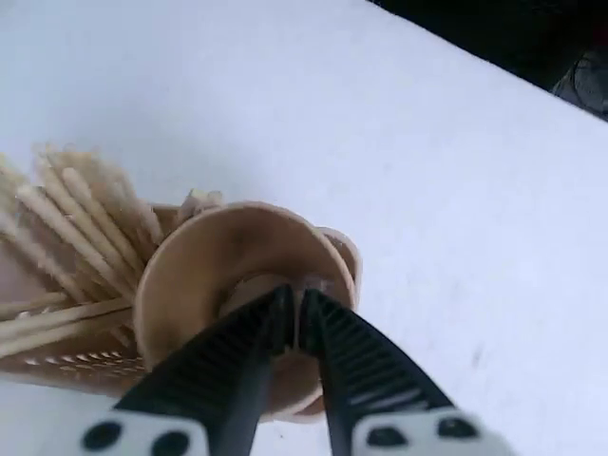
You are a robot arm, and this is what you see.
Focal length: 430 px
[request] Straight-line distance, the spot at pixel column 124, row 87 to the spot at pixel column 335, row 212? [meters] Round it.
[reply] The distance is about 0.20 m.
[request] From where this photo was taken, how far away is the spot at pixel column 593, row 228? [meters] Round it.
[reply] About 0.35 m from the camera.
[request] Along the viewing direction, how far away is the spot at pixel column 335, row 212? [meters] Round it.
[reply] 0.34 m from the camera.
